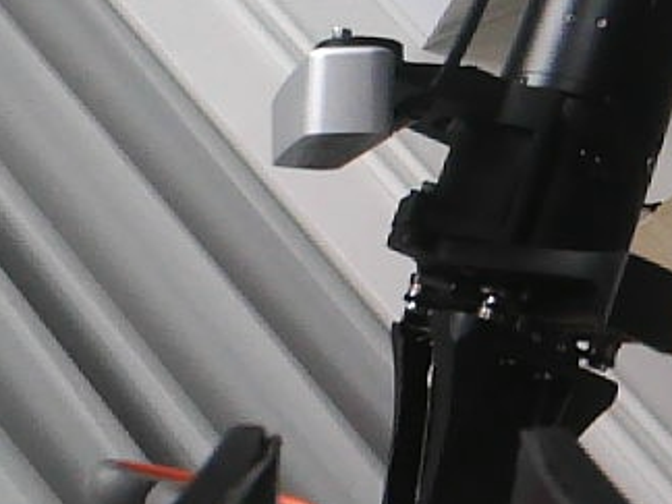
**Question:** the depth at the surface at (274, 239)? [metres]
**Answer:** It's roughly 1.083 m from the lens.

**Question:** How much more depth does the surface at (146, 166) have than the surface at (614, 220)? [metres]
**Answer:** The surface at (146, 166) sits 0.787 m further back.

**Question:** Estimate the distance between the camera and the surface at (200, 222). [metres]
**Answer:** Roughly 1.062 m.

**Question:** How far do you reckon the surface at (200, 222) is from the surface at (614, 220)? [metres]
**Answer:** 0.807 m

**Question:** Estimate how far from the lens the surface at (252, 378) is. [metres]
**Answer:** Roughly 0.985 m from the viewpoint.

